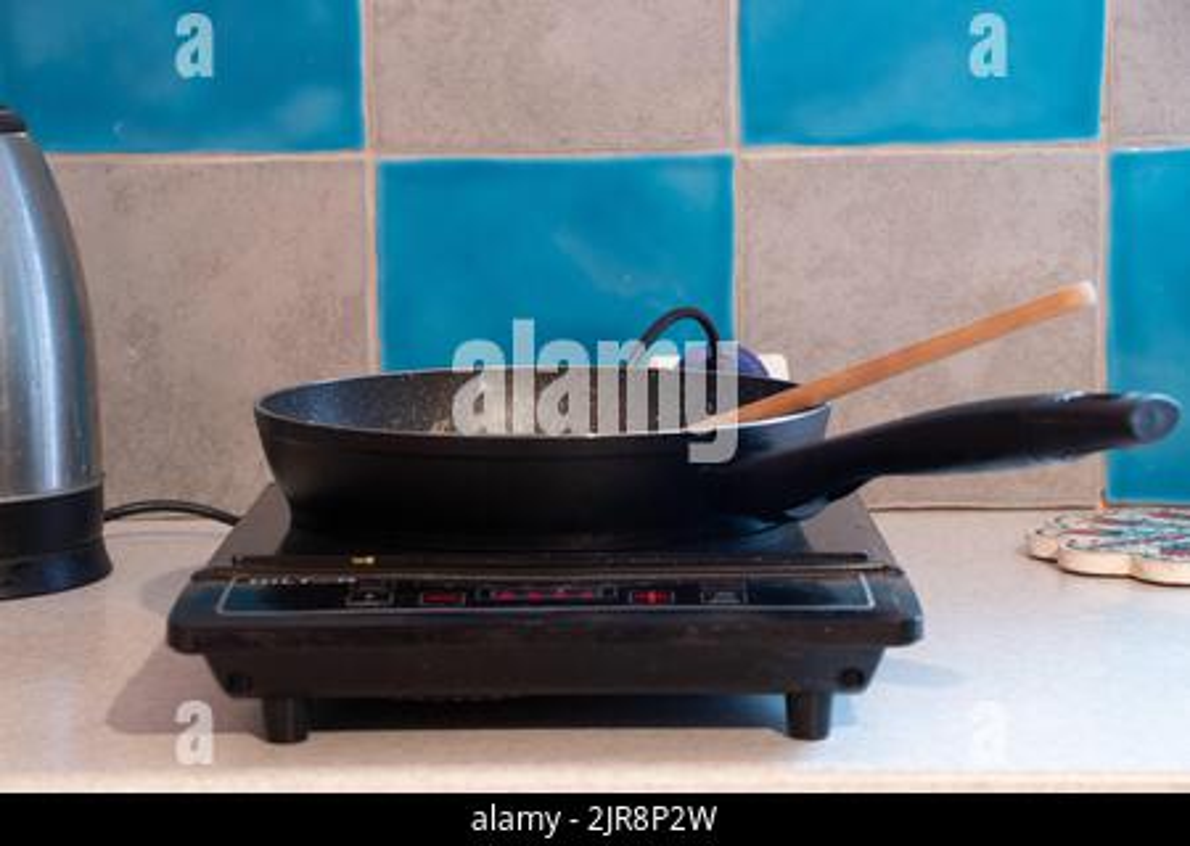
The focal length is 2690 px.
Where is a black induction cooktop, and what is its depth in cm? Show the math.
Pixel: (546, 614)
Edge pixels: (170, 619), (916, 614)
Apparent size = √((916 - 170)² + (619 - 614)²) = 746 px
Real size ≈ 30.9 cm
Depth = focal length · real size / apparent size = 2690 · 30.9 / 746 = 111.4 cm
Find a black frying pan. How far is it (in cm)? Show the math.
Pixel: (630, 471)
Edge pixels: (273, 471), (1178, 416)
Apparent size = √((1178 - 273)² + (471 - 416)²) = 907 px
Real size ≈ 39.1 cm
Depth = focal length · real size / apparent size = 2690 · 39.1 / 907 = 116.0 cm
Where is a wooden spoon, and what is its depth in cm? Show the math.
Pixel: (913, 358)
Edge pixels: (691, 426), (1093, 289)
Apparent size = √((1093 - 691)² + (426 - 289)²) = 425 px
Real size ≈ 18.5 cm
Depth = focal length · real size / apparent size = 2690 · 18.5 / 425 = 117.1 cm
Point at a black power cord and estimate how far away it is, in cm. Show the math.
Pixel: (170, 508)
Edge pixels: (104, 511), (239, 519)
Apparent size = √((239 - 104)² + (519 - 511)²) = 135 px
Real size ≈ 7.6 cm
Depth = focal length · real size / apparent size = 2690 · 7.6 / 135 = 151.4 cm
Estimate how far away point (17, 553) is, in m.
1.364
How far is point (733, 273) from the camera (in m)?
1.562
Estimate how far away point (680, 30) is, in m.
1.543
